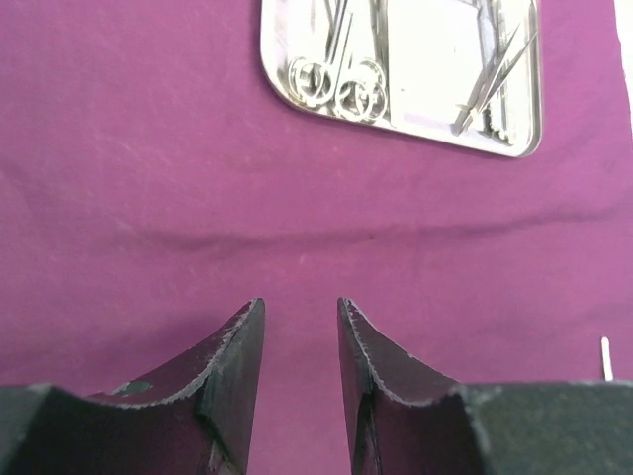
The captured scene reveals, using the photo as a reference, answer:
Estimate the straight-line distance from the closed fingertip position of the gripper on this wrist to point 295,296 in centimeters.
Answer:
7.7

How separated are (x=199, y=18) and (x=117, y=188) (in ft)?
0.355

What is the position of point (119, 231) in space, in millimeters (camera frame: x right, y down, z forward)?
(-100, -5, 188)

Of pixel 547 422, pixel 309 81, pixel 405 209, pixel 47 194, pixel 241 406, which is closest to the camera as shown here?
pixel 547 422

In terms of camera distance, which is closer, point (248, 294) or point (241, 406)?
point (241, 406)

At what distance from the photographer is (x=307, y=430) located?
0.221 metres

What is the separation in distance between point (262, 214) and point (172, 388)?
15.6 centimetres

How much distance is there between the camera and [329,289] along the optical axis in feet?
0.767

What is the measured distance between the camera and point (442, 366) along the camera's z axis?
0.265m

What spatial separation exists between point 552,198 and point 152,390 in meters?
0.358

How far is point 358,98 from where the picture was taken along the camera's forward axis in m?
0.255

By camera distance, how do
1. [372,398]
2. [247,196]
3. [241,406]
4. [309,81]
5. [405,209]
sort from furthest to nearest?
[405,209] → [309,81] → [247,196] → [241,406] → [372,398]

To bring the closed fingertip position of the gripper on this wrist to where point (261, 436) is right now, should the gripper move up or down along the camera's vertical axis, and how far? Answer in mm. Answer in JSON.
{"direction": "down", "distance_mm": 83}

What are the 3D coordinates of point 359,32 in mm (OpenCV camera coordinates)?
(25, -142, 261)

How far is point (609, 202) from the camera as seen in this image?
0.371 meters

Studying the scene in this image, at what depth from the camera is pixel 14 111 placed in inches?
6.92

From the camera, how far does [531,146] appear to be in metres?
0.325

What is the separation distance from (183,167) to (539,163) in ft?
0.958

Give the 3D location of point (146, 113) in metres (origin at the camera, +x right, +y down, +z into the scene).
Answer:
(-0.092, -0.067, 0.200)

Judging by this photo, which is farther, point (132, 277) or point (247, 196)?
point (247, 196)

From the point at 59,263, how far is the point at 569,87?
1.406 ft

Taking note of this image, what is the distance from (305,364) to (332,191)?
10.6 centimetres

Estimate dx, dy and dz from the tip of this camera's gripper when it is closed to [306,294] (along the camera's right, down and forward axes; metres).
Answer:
(-0.002, 0.007, 0.079)

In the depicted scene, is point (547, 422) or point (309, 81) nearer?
point (547, 422)

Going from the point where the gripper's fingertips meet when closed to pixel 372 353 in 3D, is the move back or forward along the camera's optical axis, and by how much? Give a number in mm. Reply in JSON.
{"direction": "back", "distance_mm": 57}

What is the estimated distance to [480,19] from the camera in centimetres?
31.6

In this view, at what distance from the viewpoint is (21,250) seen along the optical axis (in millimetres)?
171
